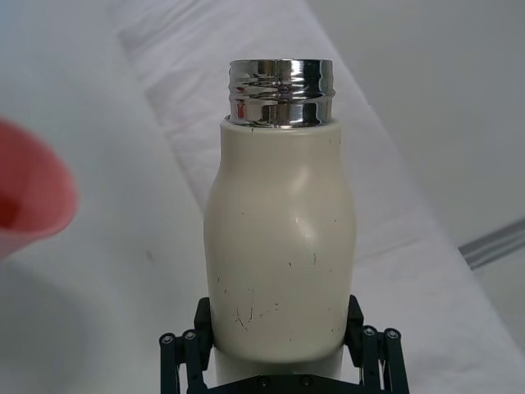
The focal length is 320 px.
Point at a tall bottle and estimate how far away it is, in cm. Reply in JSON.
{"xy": [280, 217], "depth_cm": 11.5}
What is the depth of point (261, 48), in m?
0.535
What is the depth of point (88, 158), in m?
0.331
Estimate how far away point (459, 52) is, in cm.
65.2
